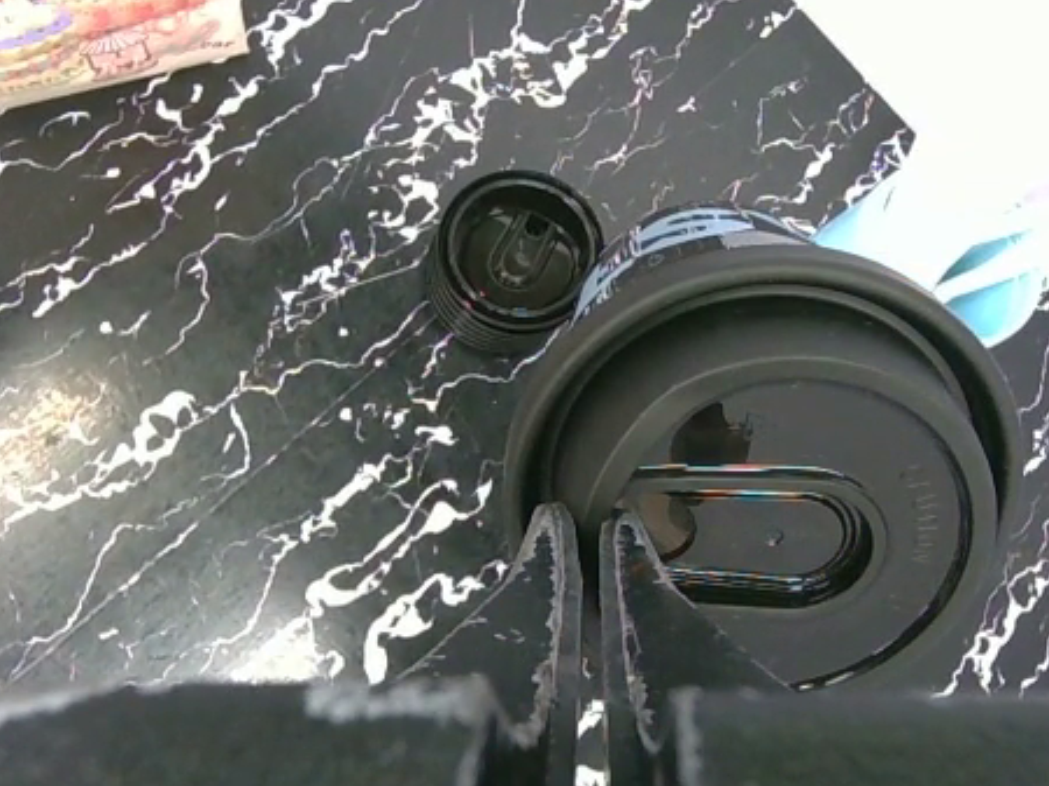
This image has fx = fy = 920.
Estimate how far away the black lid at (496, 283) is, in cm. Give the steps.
True size ≈ 10.2 cm
Edge pixels: (468, 343), (547, 179)
Apparent size = √((547 − 468)² + (343 − 179)²) = 182 px
Distance = focal length × true size ÷ apparent size = 920 × 10.2 ÷ 182 = 51.6 cm
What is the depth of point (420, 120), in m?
0.57
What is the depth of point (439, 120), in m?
0.58
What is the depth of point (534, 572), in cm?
11.1
